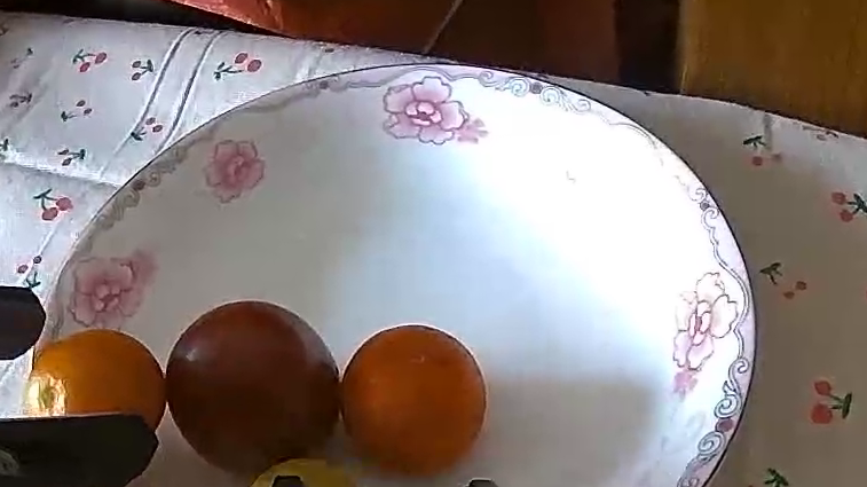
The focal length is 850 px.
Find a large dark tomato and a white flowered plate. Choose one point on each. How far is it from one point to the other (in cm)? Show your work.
Large dark tomato: pixel (250, 383), depth ≈ 18.9 cm
White flowered plate: pixel (504, 212), depth ≈ 25.1 cm
Gap across the image ≈ 7.9 cm
Depth gap = 25.1 - 18.9 = 6.2 cm
Total distance = √(gap across the image² + depth gap²) = √(7.9² + 6.2²) = 10.0 cm
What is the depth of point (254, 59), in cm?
31.3
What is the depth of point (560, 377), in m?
0.214
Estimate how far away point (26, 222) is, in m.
0.287
